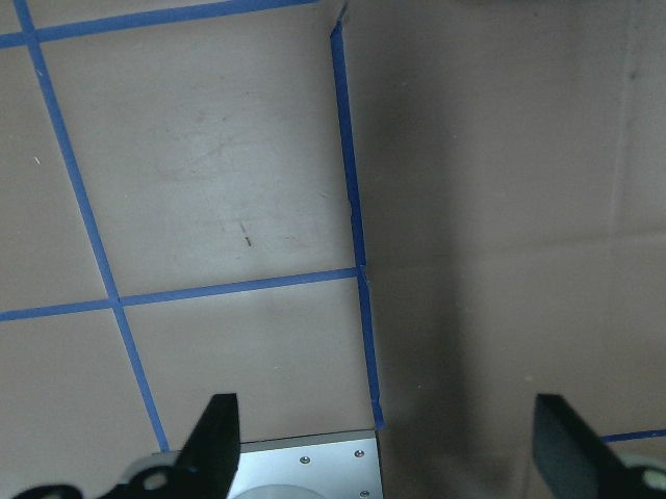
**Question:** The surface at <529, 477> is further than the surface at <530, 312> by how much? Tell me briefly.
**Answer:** It's 0.078 m farther away.

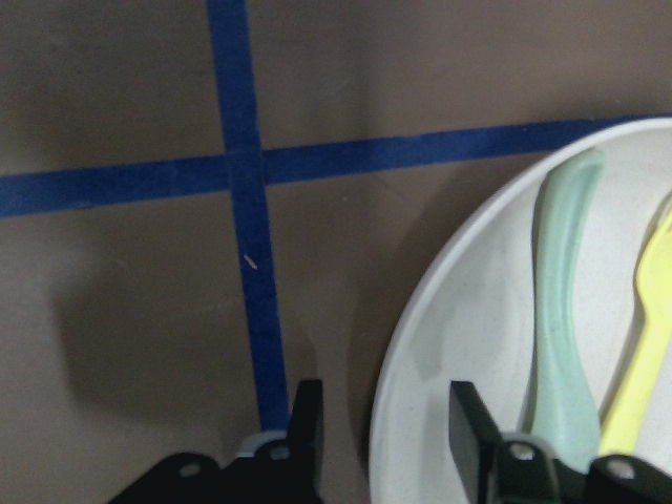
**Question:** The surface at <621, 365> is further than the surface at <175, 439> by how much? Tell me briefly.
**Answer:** It's 0.050 m farther away.

